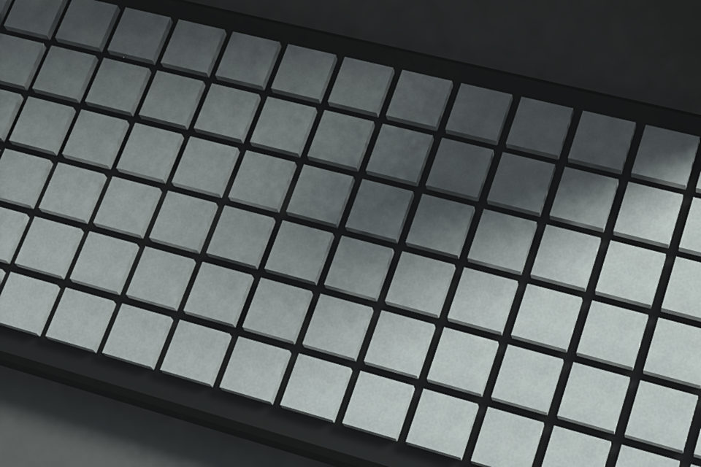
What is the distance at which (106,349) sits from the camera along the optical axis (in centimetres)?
47.1

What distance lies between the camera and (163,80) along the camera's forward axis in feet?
1.653

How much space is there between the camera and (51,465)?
47.8 cm

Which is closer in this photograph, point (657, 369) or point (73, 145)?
point (657, 369)

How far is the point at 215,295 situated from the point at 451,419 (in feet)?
0.264

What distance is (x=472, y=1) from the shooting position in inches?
20.29

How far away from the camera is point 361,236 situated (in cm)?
47.5

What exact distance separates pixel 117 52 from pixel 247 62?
0.043m

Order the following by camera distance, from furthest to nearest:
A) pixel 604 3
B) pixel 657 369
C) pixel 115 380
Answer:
pixel 604 3, pixel 115 380, pixel 657 369

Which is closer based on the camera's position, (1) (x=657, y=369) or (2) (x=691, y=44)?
(1) (x=657, y=369)

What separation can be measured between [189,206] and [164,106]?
36 mm

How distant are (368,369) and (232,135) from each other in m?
0.087

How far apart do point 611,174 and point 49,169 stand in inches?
6.83

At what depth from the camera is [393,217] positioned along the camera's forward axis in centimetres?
47.2

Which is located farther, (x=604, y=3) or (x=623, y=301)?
(x=604, y=3)

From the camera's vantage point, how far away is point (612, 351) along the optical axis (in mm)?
445

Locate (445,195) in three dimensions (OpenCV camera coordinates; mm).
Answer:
(28, -11, 475)

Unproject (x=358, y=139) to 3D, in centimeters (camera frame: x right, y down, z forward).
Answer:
(0.2, -2.9, 48.4)

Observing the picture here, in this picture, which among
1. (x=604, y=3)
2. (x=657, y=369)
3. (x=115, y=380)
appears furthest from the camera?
(x=604, y=3)

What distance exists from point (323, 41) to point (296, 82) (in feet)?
0.058

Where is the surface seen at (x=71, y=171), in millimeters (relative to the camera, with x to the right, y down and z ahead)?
(-87, -19, 497)

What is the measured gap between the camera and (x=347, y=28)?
519 millimetres

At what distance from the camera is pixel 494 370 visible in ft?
1.482
